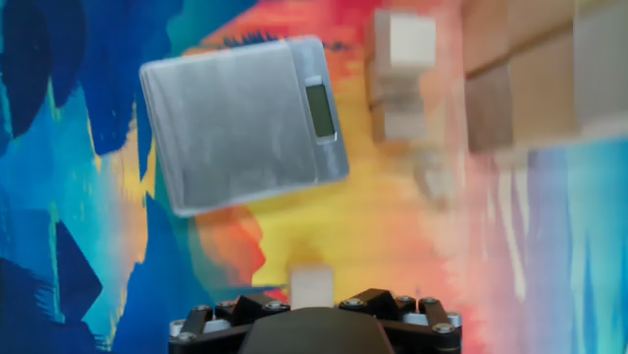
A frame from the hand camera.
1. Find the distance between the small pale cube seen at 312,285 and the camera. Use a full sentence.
Relative to the camera, the small pale cube seen at 312,285 sits at a depth of 11.6 inches.
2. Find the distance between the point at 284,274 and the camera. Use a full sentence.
Relative to the camera, the point at 284,274 sits at a depth of 12.7 inches.
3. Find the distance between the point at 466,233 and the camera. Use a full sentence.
Relative to the camera, the point at 466,233 sits at a depth of 13.7 inches.
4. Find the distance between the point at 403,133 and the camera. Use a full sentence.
Relative to the camera, the point at 403,133 sits at a depth of 12.3 inches.
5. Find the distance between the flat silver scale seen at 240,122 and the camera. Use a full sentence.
Relative to the camera, the flat silver scale seen at 240,122 sits at a depth of 12.0 inches.
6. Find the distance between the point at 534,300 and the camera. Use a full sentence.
Relative to the camera, the point at 534,300 sits at a depth of 14.1 inches.
